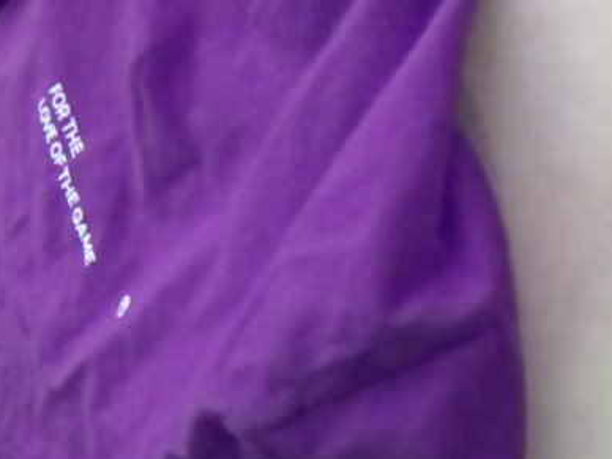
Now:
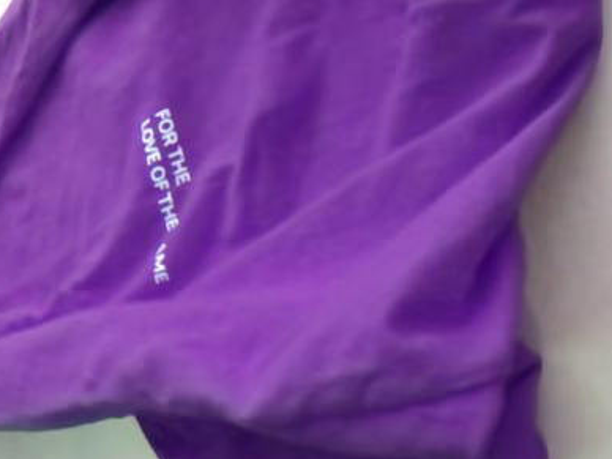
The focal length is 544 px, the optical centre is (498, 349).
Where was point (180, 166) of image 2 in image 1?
[74, 137]
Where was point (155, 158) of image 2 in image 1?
[52, 135]
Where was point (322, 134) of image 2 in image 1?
[201, 70]
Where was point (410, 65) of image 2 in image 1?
out of view
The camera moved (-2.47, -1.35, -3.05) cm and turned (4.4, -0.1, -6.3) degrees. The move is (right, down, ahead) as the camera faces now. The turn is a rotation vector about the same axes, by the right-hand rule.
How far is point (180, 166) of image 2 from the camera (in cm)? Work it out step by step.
Match in image 1: (74, 137)
Lens distortion: too large to triangulate
Estimated depth ≈ 19.4 cm
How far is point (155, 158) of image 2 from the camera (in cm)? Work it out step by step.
Match in image 1: (52, 135)
Lens distortion: too large to triangulate
Estimated depth ≈ 19.4 cm
